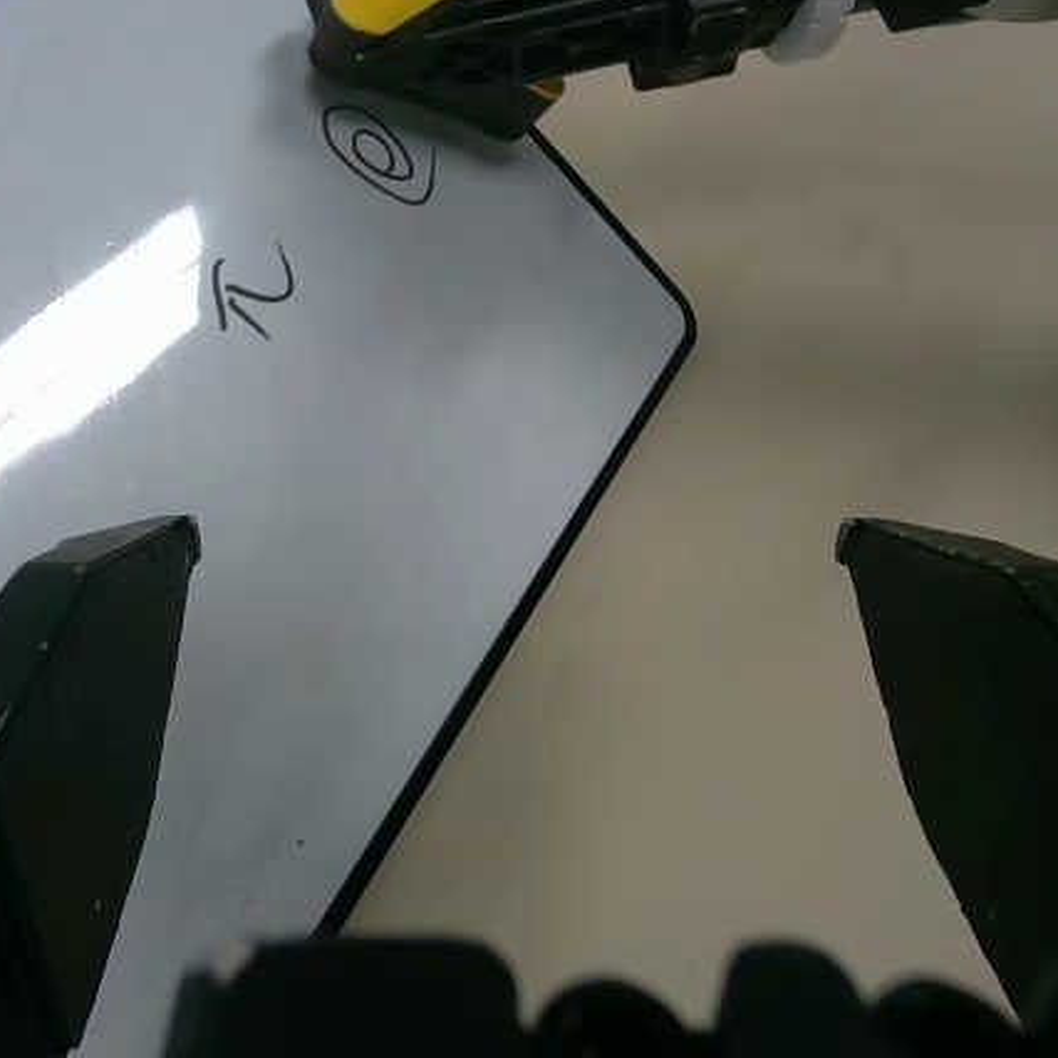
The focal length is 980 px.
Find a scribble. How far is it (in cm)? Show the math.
Position in the image: (362, 142)
Edge pixels: (323, 124), (434, 184)
Size in pixels = √((434 − 323)² + (184 − 124)²) = 126 px
Real size ≈ 3.5 cm
Distance = focal length × real size ÷ size in pixels = 980 × 3.5 ÷ 126 = 27.2 cm
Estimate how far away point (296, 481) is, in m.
0.241
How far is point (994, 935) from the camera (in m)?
0.077
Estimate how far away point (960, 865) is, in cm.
8.2
